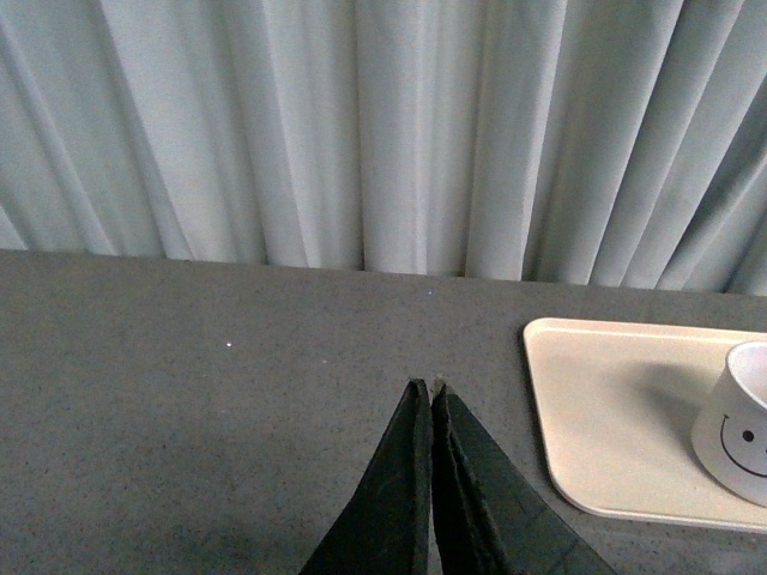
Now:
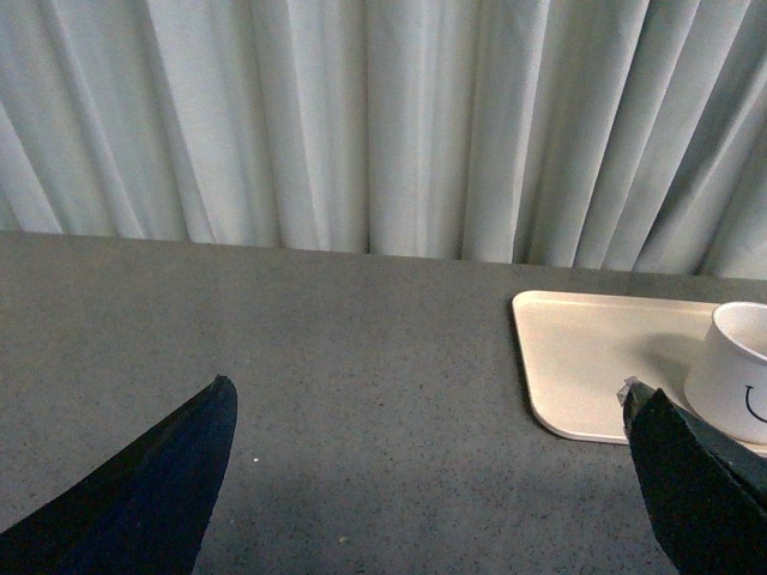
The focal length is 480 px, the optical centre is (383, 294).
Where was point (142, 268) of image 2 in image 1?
[111, 291]
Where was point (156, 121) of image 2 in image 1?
[120, 127]
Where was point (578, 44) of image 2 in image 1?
[601, 36]
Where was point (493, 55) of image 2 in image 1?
[502, 50]
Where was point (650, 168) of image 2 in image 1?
[680, 178]
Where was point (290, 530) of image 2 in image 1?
out of view
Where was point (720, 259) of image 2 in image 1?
[755, 274]
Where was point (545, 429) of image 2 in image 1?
[565, 500]
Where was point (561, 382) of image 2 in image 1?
[582, 436]
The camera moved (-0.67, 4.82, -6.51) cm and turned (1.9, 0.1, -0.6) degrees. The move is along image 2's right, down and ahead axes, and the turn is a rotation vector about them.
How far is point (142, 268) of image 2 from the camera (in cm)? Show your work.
Same point in image 1: (111, 291)
Lens distortion: small
Without the rotation = (111, 291) rotated by (-1.9, -0.1, 0.6) degrees = (110, 304)
Parallax in y = 304 − 268 = 36 px
Pixels from centre = 304 − 294 = 10 px
Depth = (focal length × move down − pixels from centre × move ahead) / parallax = (480 × 4.82 − 10 × (-6.51)) / 36 = (2313.6 − (-65.1)) / 36 = 2378.7 / 36 = 66.1 cm
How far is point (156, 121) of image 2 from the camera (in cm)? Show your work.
Same point in image 1: (120, 127)
Lens distortion: small
Without the rotation = (120, 127) rotated by (-1.9, -0.1, 0.6) degrees = (123, 142)
Parallax in x = 123 − 156 = -33 px
Pixels from centre = 123 − 383 = -260 px
Depth = (focal length × move right − pixels from centre × move ahead) / parallax = (480 × (-0.67) − (-260) × (-6.51)) / (-33) = (-321.6 − 1692.6) / (-33) = -2014.2 / (-33) = 61.0 cm
